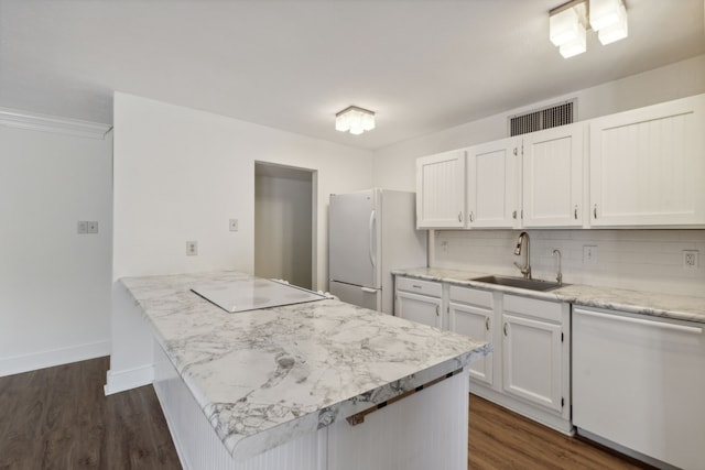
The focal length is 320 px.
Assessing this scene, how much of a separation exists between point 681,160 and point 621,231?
572 mm

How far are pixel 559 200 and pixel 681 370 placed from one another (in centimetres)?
110

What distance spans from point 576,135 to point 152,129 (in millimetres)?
3079

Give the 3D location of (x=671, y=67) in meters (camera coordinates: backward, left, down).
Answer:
(-2.00, -1.97, -1.03)

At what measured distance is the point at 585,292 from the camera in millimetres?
2062

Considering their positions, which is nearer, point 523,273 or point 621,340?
point 621,340

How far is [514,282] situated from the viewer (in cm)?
265

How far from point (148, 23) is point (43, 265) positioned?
2.65 metres

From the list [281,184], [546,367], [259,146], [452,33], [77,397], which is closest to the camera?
[452,33]

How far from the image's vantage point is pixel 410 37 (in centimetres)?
174

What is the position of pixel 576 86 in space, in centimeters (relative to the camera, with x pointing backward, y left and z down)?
(-229, -158, -105)

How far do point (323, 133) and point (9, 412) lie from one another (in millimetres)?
3305

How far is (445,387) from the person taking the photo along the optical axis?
107cm

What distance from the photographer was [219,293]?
178 centimetres

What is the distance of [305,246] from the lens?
4855mm

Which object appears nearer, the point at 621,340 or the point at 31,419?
the point at 621,340

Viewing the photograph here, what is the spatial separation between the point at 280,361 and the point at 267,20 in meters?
1.60

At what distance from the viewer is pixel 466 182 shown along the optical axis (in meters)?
2.75

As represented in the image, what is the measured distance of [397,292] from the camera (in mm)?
3025

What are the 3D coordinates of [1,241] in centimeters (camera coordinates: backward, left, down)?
(-282, 305, 6)

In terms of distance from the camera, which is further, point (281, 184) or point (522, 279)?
point (281, 184)

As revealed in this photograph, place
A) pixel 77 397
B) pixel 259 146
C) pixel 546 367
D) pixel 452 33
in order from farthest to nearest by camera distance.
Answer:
pixel 259 146 → pixel 77 397 → pixel 546 367 → pixel 452 33

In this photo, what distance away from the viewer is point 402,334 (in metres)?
1.13
